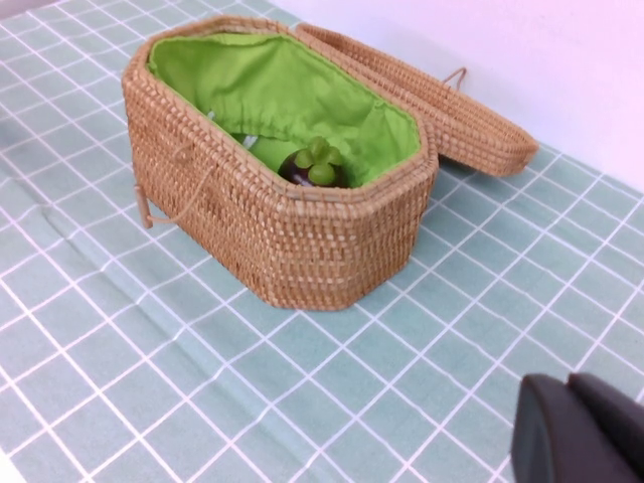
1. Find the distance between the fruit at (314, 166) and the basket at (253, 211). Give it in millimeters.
approx 112 millimeters
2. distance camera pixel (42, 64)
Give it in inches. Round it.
Close to 28 inches.
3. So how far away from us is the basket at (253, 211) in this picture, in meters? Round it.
Maybe 0.45 meters.
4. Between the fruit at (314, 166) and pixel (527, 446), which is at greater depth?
I'd go with the fruit at (314, 166).
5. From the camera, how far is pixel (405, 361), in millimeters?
493 millimeters.
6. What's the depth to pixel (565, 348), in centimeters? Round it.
Roughly 52 centimeters from the viewpoint.
